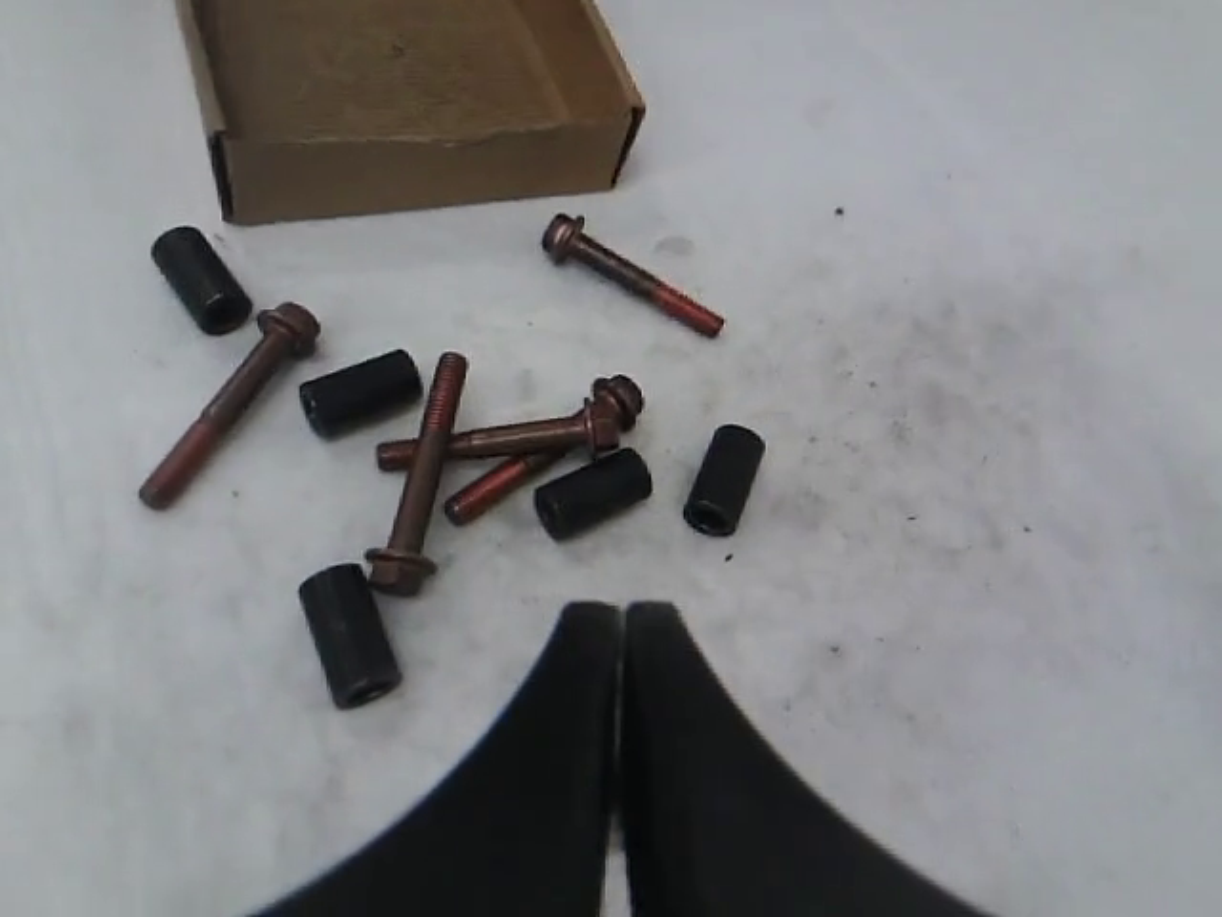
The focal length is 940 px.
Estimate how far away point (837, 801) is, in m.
0.259
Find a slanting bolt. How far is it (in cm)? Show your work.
Location: (228, 404)
Endpoints: (139, 494), (306, 310)
Apparent span = √((306 - 139)² + (494 - 310)²) = 248 px
Real span ≈ 7.3 cm
Depth = focal length × real span / apparent span = 940 × 7.3 / 248 = 27.7 cm
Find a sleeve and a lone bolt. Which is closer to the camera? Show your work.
Sleeve: at (346, 635), depth ≈ 24.3 cm
Lone bolt: at (631, 274), depth ≈ 34.3 cm
Compare the depths: 24.3 < 34.3
Answer: sleeve
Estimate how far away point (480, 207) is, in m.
0.358
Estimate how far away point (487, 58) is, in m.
0.411
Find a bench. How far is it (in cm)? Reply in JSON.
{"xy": [993, 381], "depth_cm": 36.1}
